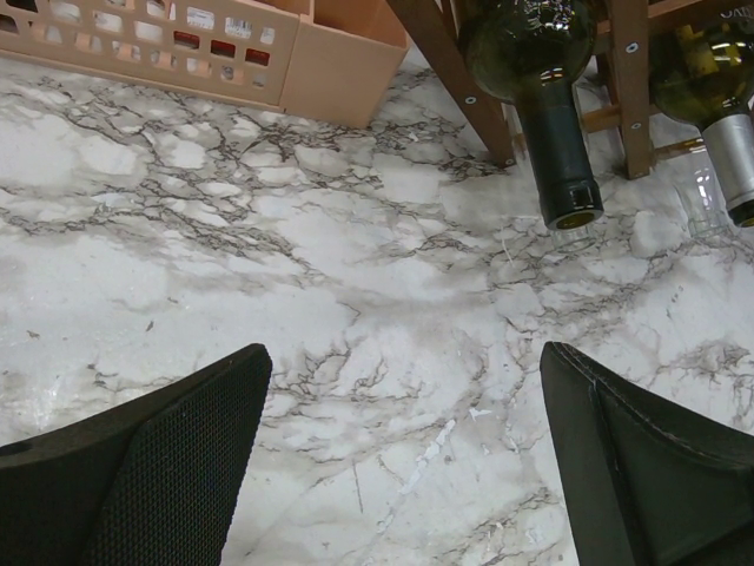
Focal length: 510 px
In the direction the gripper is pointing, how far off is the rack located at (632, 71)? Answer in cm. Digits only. 24.4
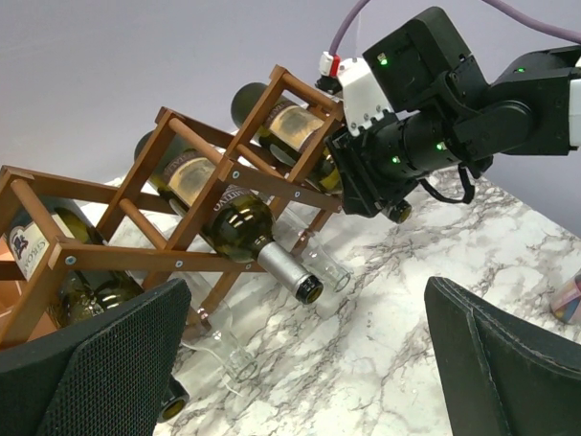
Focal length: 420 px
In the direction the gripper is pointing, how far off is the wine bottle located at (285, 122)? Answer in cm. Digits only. 36.9
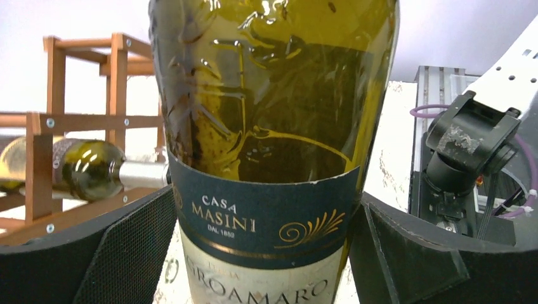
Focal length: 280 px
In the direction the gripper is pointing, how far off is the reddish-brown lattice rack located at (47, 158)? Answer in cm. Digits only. 9.3
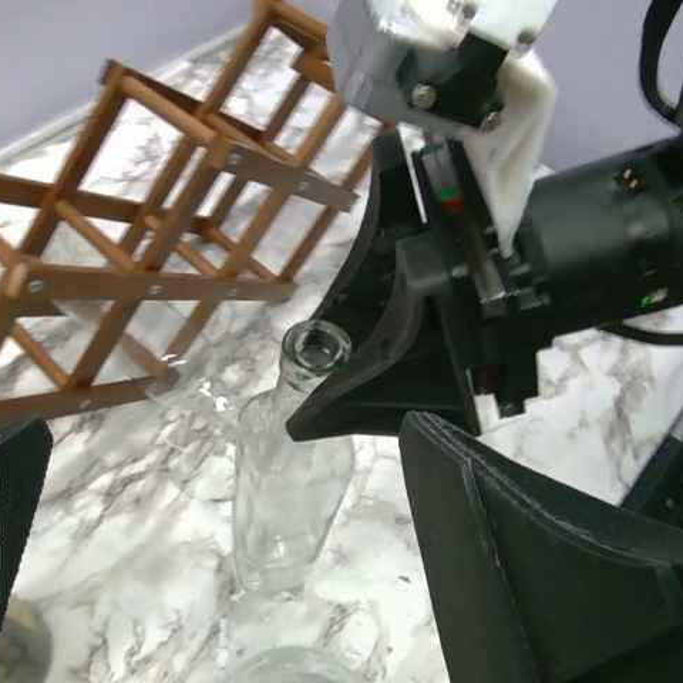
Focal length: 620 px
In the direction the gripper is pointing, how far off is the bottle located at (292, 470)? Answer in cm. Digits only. 6.8
